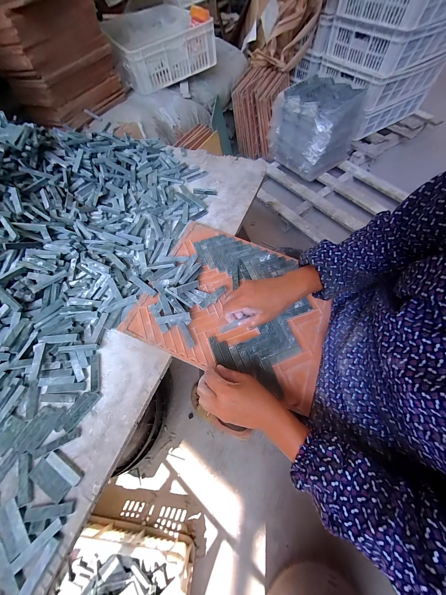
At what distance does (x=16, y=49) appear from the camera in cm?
62.3

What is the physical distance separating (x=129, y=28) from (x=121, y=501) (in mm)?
2080

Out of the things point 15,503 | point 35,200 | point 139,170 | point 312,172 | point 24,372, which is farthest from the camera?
point 312,172

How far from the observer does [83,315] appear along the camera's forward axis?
16.45 inches

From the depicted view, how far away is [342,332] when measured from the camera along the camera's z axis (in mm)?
381

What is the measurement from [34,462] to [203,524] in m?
0.55

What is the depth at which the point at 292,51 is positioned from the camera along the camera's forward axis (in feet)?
4.06

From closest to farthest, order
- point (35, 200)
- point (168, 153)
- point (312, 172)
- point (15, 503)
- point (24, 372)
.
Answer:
point (15, 503), point (24, 372), point (35, 200), point (168, 153), point (312, 172)

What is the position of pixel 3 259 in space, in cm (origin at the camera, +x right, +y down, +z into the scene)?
(-43.0, -7.4, 42.8)

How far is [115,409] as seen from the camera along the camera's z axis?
35.2cm

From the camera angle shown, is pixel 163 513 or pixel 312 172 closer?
pixel 163 513

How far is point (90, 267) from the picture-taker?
455 millimetres

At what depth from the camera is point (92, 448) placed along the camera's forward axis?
0.33 m

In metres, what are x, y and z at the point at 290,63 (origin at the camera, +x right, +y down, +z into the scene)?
(0.394, -1.373, 1.283)

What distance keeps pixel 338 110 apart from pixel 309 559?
4.999 feet

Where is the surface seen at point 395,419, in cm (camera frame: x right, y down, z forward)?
(21.9, 15.4, 27.7)

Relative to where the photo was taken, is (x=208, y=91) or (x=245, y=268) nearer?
(x=245, y=268)

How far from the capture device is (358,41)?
1.02 m

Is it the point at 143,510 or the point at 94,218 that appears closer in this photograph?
the point at 94,218

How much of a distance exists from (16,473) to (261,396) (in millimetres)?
365

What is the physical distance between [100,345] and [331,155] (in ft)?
4.36

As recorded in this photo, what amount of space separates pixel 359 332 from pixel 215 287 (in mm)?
264

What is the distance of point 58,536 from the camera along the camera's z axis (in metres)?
0.27
